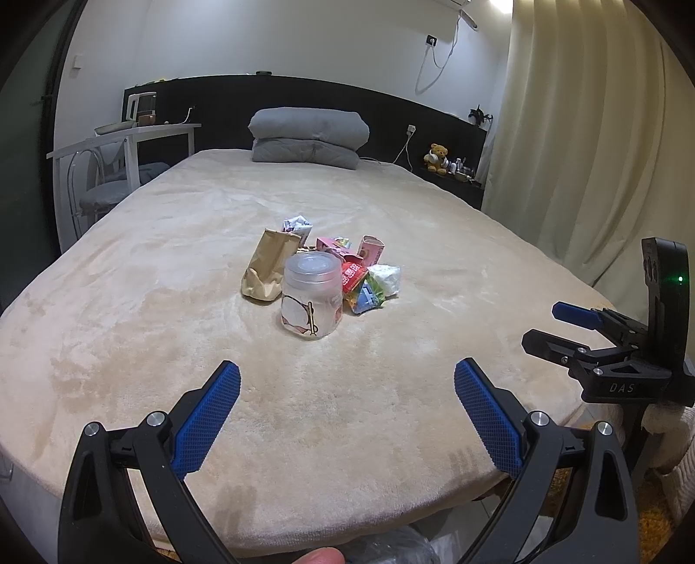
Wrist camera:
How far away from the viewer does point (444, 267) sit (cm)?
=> Approximately 49 cm.
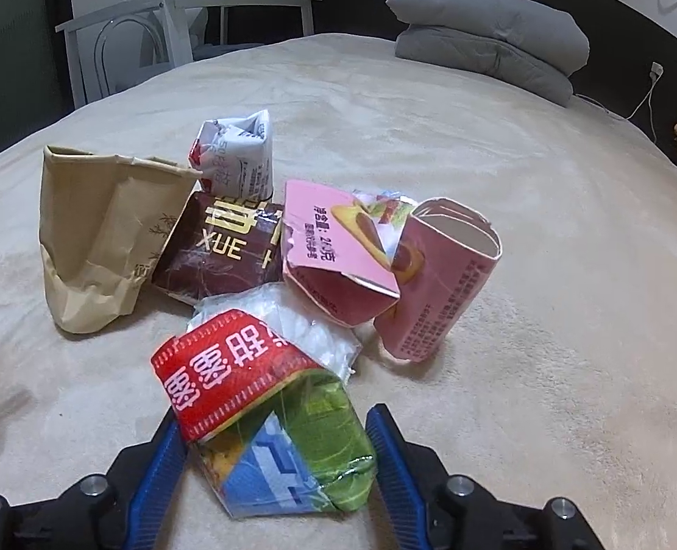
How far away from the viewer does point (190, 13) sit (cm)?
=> Approximately 146 cm.
